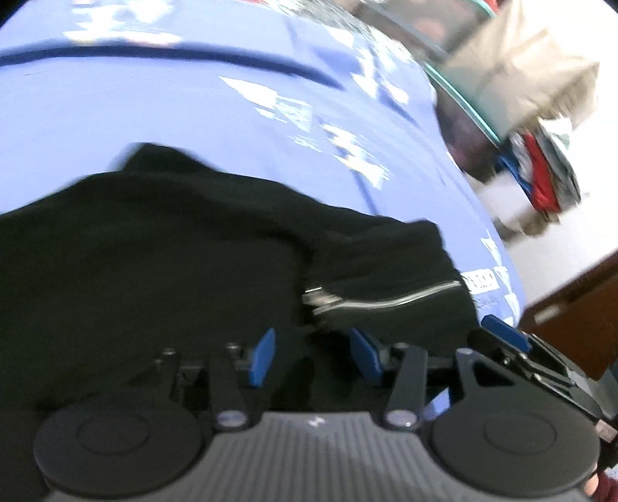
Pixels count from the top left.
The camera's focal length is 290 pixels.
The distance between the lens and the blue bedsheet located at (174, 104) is 270 millimetres.
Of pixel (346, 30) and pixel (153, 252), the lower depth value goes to pixel (153, 252).
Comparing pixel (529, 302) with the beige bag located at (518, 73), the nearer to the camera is the beige bag located at (518, 73).
